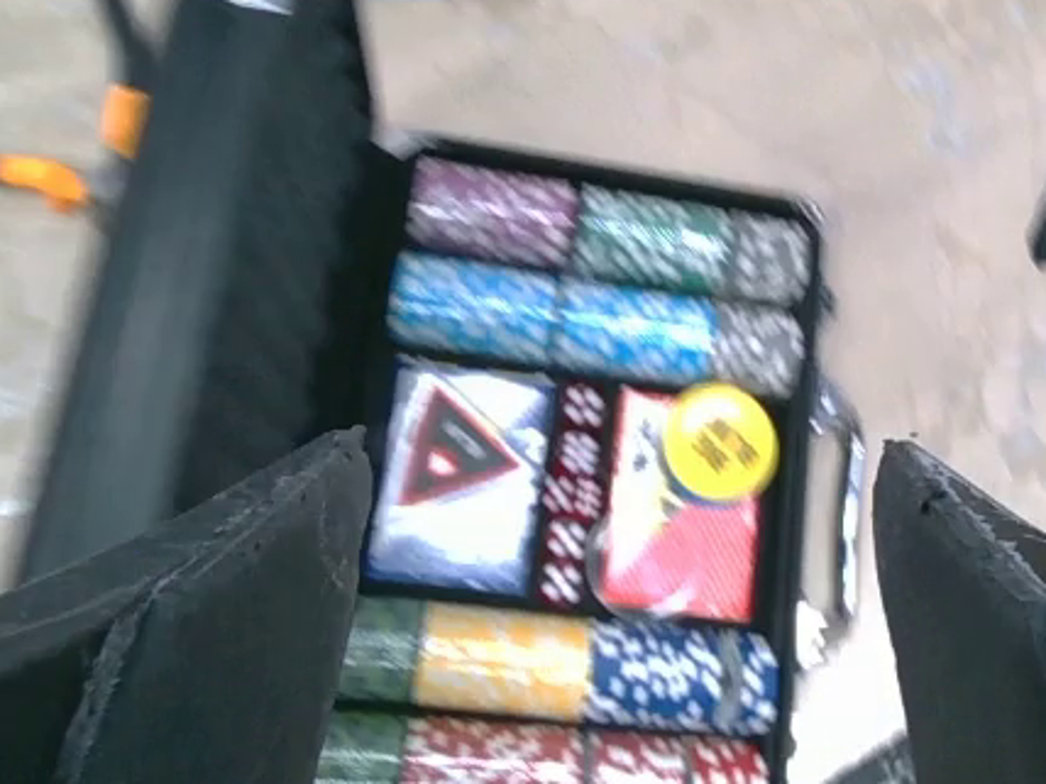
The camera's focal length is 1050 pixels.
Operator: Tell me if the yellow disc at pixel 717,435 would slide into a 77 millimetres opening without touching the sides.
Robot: yes
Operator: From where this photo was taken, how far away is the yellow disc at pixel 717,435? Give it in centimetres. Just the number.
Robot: 46.1
